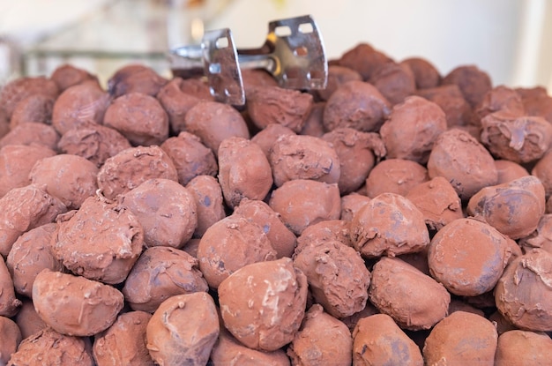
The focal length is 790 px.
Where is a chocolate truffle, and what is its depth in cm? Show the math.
Pixel: (264, 303)
Opposite edges: (239, 340), (291, 260)
Size in pixels = √((291 − 239)² + (340 − 260)²) = 95 px
True size ≈ 3.4 cm
Distance from the camera = focal length × true size ÷ size in pixels = 790 × 3.4 ÷ 95 = 28.3 cm
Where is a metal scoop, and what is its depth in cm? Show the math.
Pixel: (275, 57)
Opposite edges: (173, 66), (324, 52)
Size in pixels = √((324 − 173)² + (66 − 52)²) = 152 px
True size ≈ 7.9 cm
Distance from the camera = focal length × true size ÷ size in pixels = 790 × 7.9 ÷ 152 = 41.1 cm
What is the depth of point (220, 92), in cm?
40.3
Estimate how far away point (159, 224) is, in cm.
31.5
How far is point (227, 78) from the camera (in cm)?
39.5
